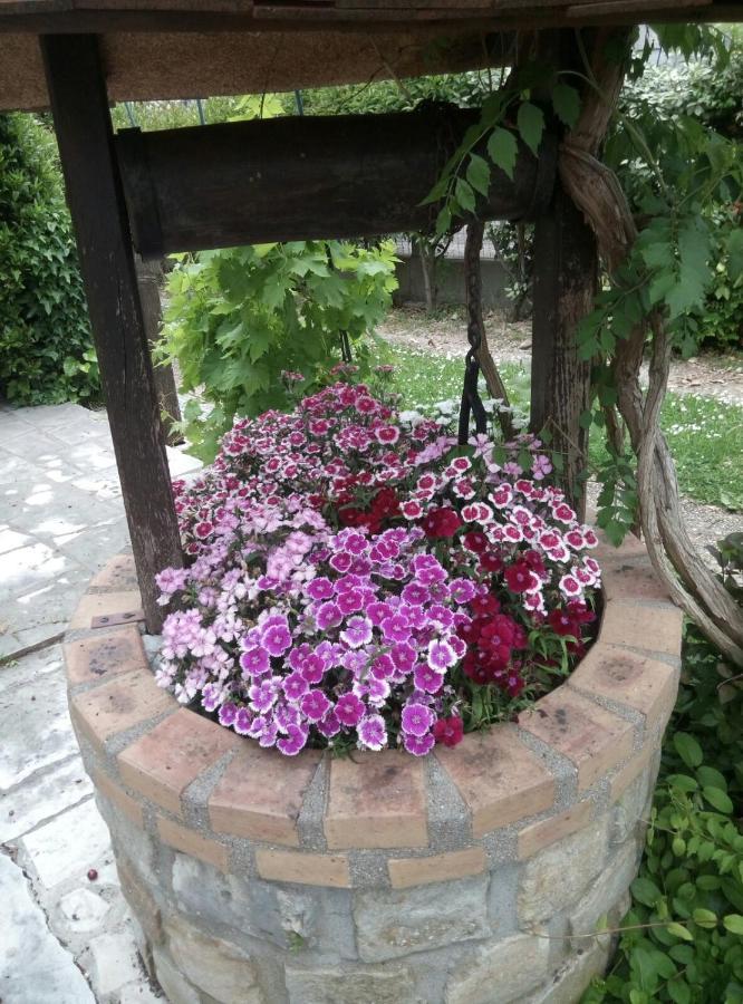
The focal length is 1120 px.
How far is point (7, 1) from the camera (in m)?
1.136
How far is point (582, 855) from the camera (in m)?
1.473
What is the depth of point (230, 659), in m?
1.544
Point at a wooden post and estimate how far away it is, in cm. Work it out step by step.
Pixel: (112, 302)
Endpoints: (67, 35), (161, 624)
Apparent span = √((161 − 67)² + (624 − 35)²) = 596 px
Real span ≈ 79.6 cm
Distance from the camera = focal length × real span ÷ apparent span = 1120 × 79.6 ÷ 596 = 149.6 cm
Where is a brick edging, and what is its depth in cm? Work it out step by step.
Pixel: (386, 787)
Endpoints: (92, 773), (658, 742)
Apparent span = √((658 − 92)² + (773 − 742)²) = 567 px
Real span ≈ 71.8 cm
Distance from the camera = focal length × real span ÷ apparent span = 1120 × 71.8 ÷ 567 = 141.8 cm
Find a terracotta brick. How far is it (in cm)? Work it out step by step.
Pixel: (498, 778)
Endpoints: (436, 746), (542, 811)
Apparent span = √((542 − 436)² + (811 − 746)²) = 124 px
Real span ≈ 15.4 cm
Distance from the camera = focal length × real span ÷ apparent span = 1120 × 15.4 ÷ 124 = 139.1 cm
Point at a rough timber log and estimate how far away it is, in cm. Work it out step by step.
Pixel: (307, 179)
Endpoints: (126, 189), (555, 162)
Apparent span = √((555 − 126)² + (189 − 162)²) = 430 px
Real span ≈ 57.9 cm
Distance from the camera = focal length × real span ÷ apparent span = 1120 × 57.9 ÷ 430 = 150.8 cm
